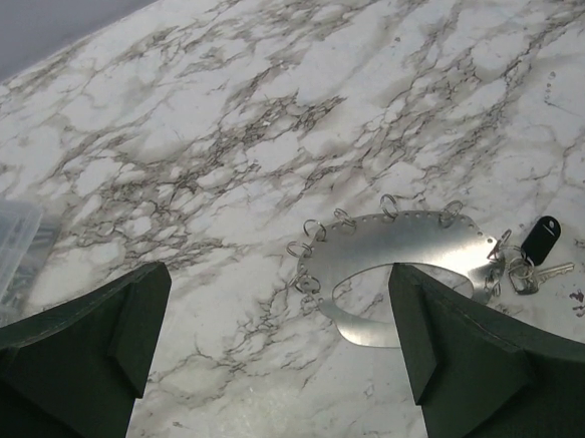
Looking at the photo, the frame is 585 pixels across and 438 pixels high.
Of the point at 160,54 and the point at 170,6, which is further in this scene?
the point at 170,6

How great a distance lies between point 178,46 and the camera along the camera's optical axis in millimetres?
525

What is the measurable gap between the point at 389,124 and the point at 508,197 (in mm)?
134

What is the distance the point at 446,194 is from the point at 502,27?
0.230 meters

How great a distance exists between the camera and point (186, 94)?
1.574ft

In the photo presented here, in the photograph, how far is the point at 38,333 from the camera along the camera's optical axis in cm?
8.1

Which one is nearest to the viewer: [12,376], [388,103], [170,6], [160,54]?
[12,376]

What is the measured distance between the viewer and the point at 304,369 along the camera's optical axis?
314 mm

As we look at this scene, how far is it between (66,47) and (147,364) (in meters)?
0.600

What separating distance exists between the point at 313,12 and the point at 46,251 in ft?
1.389

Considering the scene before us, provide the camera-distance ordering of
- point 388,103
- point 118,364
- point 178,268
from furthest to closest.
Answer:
point 388,103
point 178,268
point 118,364

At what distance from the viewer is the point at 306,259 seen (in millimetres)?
355

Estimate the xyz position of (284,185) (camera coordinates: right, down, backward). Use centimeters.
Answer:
(-0.8, -3.3, -39.5)

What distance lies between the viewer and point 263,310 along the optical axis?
0.341m

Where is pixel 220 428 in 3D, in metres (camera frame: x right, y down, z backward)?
(-0.057, 0.164, -0.305)

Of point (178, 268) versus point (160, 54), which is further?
point (160, 54)

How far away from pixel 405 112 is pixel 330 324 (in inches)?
9.11

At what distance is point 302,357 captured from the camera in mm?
318

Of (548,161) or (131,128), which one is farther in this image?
(131,128)

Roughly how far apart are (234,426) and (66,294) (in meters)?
0.213

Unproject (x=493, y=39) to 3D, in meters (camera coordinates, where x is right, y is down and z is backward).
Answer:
(0.223, -0.199, -0.432)

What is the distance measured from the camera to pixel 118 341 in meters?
0.109

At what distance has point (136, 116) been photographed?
478mm
